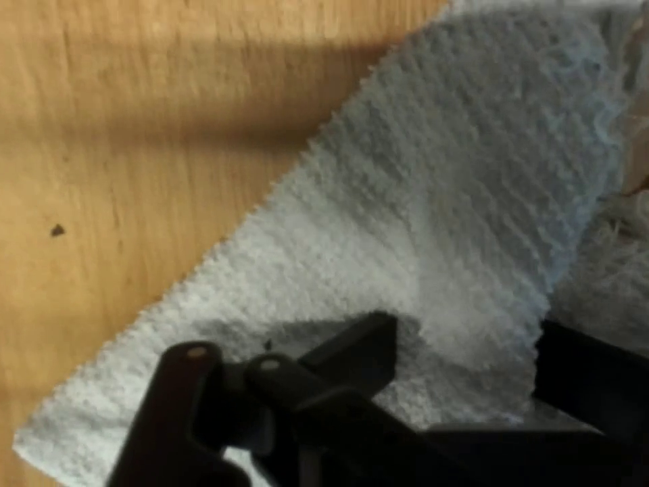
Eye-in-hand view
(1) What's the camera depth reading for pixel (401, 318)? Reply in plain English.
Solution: Seen from the camera, pixel (401, 318) lies at a depth of 14.0 centimeters.
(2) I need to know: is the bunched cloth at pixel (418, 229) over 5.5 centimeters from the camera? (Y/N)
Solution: Y
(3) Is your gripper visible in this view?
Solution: Yes, it is.
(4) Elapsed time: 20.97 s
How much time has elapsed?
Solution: 20.97 seconds have elapsed.
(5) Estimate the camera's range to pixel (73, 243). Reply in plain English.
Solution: The z-distance from the camera to pixel (73, 243) is 16.0 centimeters.
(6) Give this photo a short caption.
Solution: Gripper over a pale towel on wood
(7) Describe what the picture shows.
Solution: Your black gripper is at the bottom of the view, over a pale, textured cloth lying on a light wooden surface.
